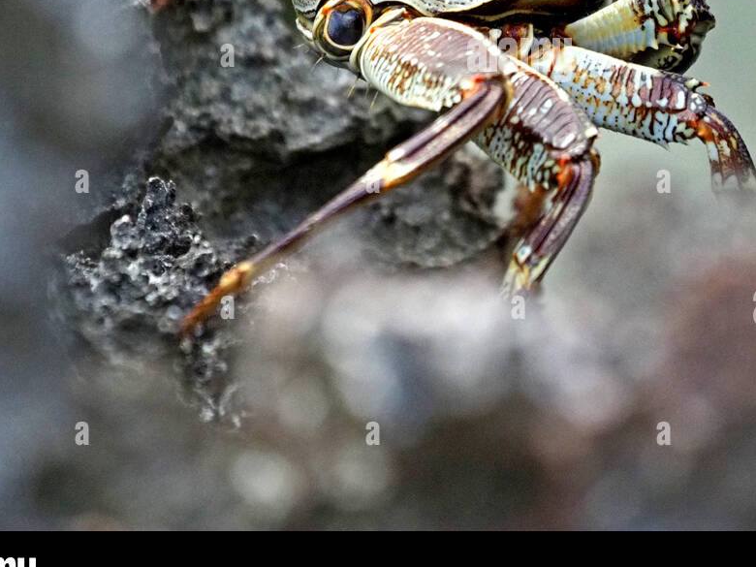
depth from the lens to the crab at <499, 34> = 232 mm
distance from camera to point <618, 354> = 204 mm
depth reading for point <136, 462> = 211 mm
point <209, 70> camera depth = 262 mm
